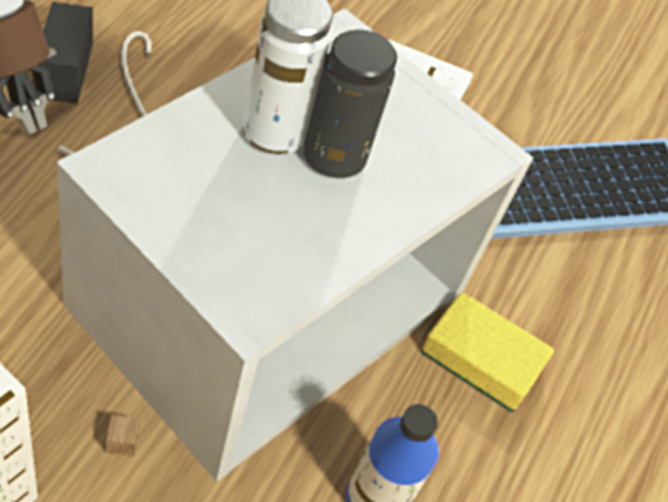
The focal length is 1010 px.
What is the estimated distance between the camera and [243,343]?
0.814m

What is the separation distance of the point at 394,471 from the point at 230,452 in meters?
0.159

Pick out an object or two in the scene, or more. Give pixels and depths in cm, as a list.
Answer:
- jar (286, 70): 85.2 cm
- sponge (486, 351): 109.9 cm
- keyboard (600, 190): 130.2 cm

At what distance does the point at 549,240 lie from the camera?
4.137 ft

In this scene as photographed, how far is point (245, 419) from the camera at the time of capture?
1.019 meters

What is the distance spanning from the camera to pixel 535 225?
125.2 cm

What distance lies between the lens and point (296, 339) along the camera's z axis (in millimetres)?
1087

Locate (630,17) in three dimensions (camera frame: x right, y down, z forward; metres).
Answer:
(0.429, -0.341, 1.549)

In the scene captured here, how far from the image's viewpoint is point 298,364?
1.069 m

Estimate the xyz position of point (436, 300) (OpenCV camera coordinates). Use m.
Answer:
(0.112, 0.055, 1.154)

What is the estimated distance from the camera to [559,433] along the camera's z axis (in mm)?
1103

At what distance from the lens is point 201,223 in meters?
0.879
